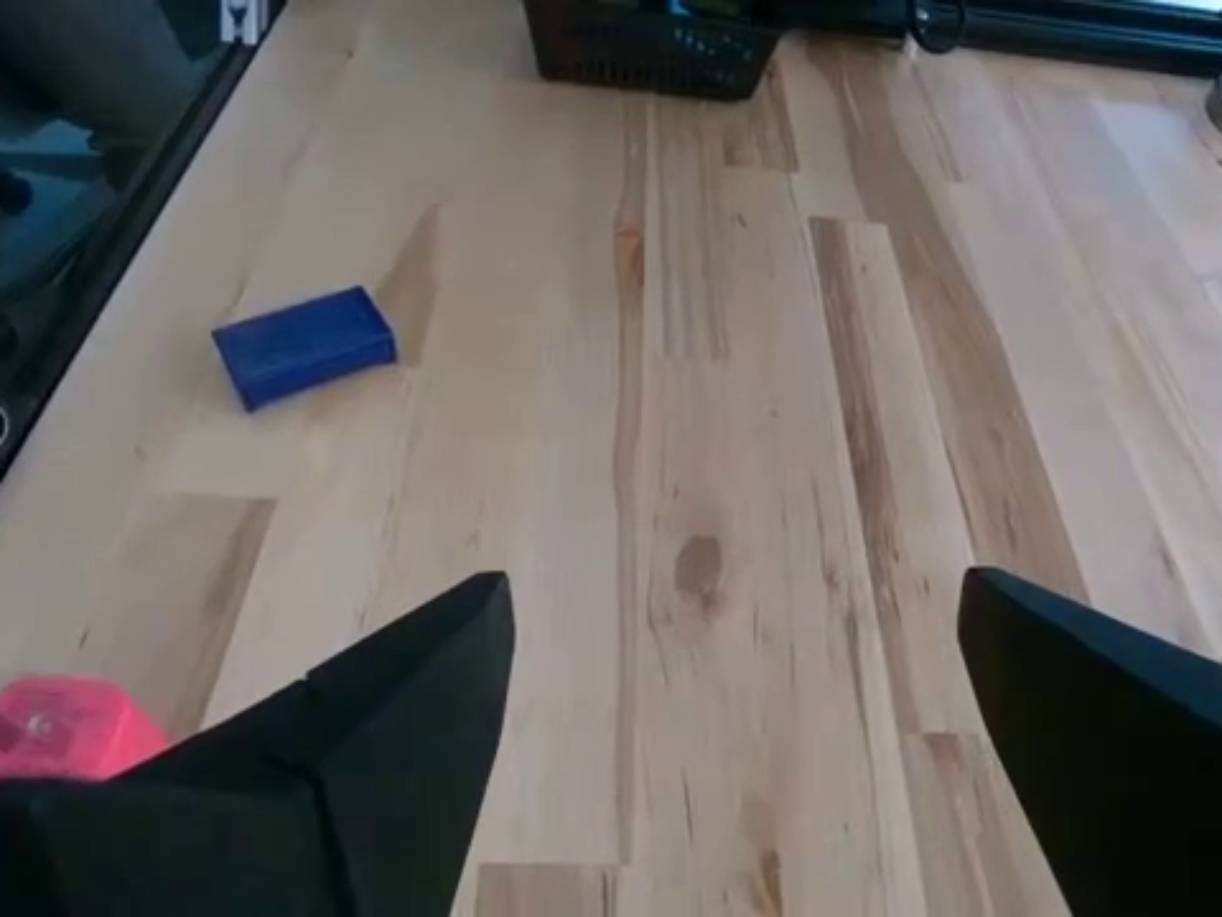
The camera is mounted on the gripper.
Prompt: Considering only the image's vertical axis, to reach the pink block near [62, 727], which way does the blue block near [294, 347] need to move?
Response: down

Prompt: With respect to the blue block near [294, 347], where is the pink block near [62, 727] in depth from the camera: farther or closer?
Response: closer

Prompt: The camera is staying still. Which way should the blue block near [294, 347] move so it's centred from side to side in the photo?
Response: right

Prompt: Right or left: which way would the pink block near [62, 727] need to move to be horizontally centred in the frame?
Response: right

